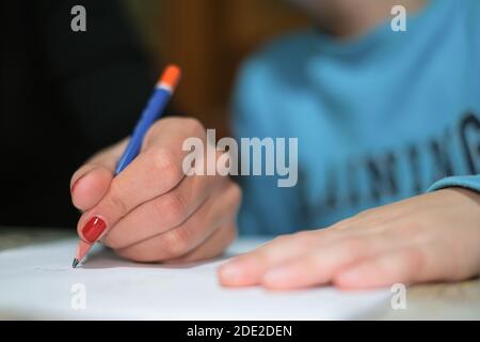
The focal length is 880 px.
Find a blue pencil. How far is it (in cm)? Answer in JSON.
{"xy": [139, 134], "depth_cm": 53.6}
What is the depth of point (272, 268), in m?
0.448
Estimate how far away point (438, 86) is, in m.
0.725
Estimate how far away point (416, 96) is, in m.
0.742
